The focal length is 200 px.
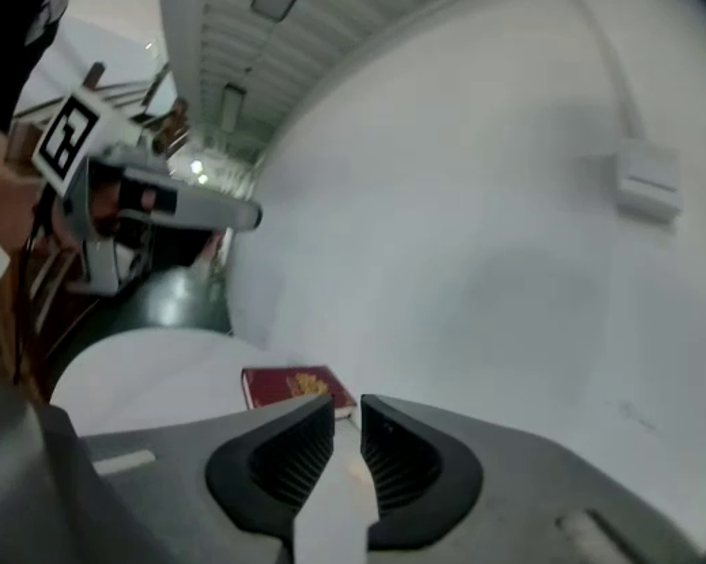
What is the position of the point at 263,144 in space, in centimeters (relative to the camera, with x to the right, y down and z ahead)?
(-128.1, -201.1, 253.3)

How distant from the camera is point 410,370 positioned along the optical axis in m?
0.335

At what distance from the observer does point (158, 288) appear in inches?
84.70

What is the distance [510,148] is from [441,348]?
34.9 centimetres

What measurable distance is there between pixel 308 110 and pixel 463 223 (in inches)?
62.84

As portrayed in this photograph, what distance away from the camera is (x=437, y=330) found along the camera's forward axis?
1.029 feet

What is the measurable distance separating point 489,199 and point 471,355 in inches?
9.56

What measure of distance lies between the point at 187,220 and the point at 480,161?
0.417 metres

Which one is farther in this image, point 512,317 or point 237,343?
point 237,343

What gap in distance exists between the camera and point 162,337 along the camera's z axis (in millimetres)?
416

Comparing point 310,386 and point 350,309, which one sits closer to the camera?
point 310,386

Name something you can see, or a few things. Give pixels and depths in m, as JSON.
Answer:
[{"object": "gold crest", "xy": [298, 388], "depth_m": 0.402}]

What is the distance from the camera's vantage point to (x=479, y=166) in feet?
0.983

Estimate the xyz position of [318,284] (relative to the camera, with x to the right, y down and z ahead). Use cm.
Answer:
(-10.6, 0.8, 63.1)

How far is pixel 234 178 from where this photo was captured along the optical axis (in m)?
3.901

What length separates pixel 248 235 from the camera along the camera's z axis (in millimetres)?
1839

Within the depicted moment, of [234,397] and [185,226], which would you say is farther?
[234,397]

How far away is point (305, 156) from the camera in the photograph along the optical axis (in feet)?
3.315
